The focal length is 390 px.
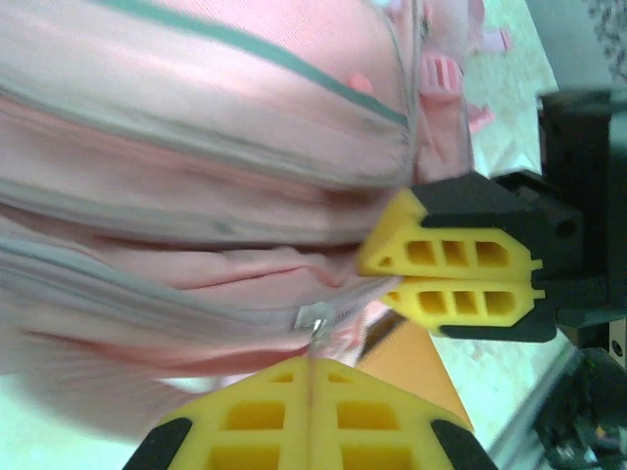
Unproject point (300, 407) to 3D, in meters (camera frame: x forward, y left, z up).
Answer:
(0.068, 0.001, -0.030)

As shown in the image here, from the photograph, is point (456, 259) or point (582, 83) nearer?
point (456, 259)

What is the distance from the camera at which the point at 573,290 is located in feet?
0.414

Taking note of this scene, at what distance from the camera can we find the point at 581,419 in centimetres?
37.3

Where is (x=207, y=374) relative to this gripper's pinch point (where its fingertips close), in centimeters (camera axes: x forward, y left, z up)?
(4.6, 3.7, -1.5)

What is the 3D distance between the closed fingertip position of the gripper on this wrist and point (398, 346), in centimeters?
18.2

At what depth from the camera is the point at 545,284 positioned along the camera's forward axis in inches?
5.05

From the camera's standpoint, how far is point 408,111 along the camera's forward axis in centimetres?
24.3

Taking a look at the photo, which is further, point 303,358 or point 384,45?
point 384,45

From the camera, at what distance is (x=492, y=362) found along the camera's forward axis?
336 millimetres

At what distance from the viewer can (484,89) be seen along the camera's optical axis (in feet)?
1.360

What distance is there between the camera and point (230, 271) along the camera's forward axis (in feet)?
0.512

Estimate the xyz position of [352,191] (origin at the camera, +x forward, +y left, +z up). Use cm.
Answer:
(20.7, -2.4, 2.5)

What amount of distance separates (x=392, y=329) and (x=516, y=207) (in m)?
0.161

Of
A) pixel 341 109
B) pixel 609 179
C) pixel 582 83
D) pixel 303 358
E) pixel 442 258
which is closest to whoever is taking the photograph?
pixel 303 358

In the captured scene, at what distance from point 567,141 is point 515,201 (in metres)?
0.026

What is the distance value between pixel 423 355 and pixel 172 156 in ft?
0.694

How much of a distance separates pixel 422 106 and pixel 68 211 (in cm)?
21.6

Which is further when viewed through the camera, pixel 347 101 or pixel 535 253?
pixel 347 101

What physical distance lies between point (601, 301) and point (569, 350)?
355 millimetres

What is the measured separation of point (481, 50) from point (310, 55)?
0.314m

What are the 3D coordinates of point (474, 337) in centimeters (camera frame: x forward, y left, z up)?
(14.7, -6.4, -3.8)

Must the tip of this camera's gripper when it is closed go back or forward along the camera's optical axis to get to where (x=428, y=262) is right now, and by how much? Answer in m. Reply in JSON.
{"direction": "forward", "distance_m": 0.048}

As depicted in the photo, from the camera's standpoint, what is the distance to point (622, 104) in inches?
4.61

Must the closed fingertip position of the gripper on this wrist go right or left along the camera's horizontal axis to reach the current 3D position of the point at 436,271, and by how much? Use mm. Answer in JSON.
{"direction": "right", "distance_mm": 47}

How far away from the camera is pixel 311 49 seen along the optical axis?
0.209m

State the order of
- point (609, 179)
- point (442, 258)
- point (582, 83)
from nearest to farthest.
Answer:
point (609, 179)
point (442, 258)
point (582, 83)
